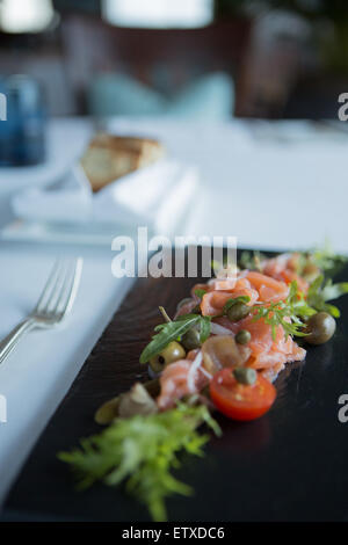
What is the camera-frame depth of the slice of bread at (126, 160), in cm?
66.0
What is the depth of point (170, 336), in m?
0.356
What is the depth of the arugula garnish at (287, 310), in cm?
37.3
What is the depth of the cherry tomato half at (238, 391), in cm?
31.9
